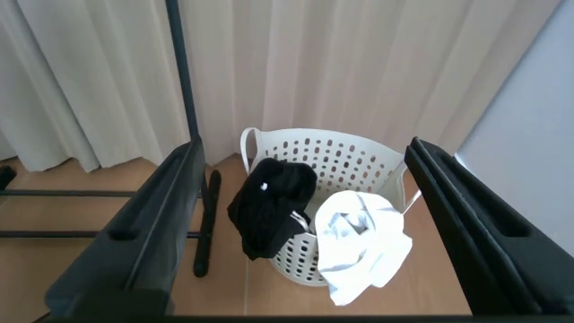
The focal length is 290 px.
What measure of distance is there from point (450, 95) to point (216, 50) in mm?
803

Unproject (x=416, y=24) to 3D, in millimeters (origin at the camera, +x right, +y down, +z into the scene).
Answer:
(382, -388, 841)

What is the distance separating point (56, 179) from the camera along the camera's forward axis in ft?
3.608

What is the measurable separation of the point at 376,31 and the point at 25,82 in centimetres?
109.6

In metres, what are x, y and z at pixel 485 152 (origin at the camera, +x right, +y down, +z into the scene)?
(0.753, -0.028, 1.088)

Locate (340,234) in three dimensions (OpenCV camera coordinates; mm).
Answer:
(119, 158, 620)

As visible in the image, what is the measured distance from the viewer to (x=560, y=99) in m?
0.817

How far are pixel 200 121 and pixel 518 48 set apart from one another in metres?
1.037

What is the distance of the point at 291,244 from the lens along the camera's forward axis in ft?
2.315

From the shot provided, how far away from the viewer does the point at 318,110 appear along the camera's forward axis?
1.029m

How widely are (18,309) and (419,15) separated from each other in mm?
1355

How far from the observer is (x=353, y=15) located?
32.10 inches

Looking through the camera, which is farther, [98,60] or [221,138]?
[221,138]

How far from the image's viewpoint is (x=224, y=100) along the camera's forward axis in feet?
3.349

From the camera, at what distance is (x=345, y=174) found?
3.201ft

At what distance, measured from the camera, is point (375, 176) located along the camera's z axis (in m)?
0.903

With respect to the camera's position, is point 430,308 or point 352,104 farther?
point 352,104

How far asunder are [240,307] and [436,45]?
963 mm

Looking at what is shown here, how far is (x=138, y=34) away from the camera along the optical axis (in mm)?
834

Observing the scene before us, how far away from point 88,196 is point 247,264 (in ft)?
2.098

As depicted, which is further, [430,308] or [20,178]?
[20,178]
